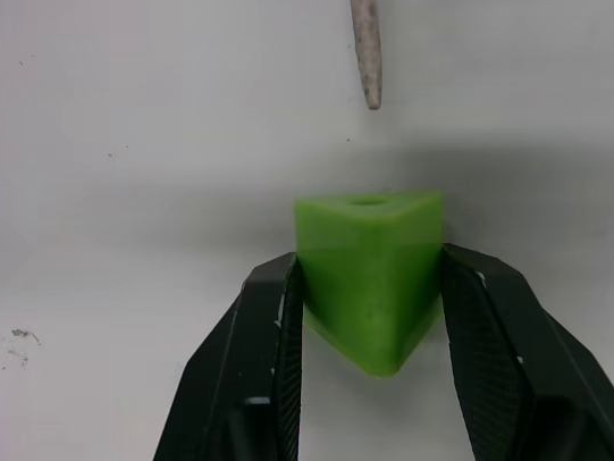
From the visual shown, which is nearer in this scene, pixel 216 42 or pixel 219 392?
pixel 219 392

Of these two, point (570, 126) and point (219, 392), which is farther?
point (570, 126)

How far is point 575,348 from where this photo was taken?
61mm

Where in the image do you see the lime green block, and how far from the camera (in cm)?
(368,269), 7.6 cm

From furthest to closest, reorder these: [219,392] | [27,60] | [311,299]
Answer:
[27,60], [311,299], [219,392]

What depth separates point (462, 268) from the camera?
3.17 inches

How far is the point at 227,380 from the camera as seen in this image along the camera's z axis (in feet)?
0.203

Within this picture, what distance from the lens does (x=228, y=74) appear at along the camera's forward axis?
108mm

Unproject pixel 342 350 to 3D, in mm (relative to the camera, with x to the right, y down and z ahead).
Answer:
(7, 23, 86)

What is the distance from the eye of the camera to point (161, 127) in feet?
0.366

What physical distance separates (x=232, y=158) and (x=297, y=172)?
1.7cm

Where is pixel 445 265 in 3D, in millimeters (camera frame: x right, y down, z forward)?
(28, 7, 89)

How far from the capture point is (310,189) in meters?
0.105

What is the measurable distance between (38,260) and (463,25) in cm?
12.0

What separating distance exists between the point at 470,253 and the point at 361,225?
2.6 cm

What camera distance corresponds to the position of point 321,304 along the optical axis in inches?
3.55

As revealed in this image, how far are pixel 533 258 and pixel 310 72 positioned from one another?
6.6cm

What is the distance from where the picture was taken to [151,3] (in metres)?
0.112
